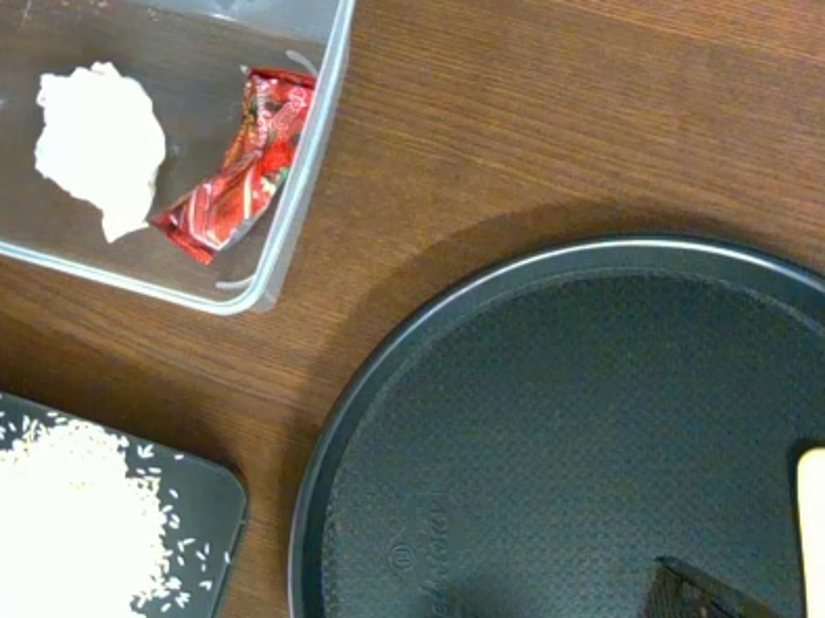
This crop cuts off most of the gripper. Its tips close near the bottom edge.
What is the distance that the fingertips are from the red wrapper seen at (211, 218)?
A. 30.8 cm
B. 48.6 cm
A
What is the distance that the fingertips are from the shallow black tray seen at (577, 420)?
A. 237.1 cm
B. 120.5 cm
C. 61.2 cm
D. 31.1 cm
D
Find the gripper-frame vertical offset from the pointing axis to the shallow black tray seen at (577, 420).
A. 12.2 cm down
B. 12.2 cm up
A
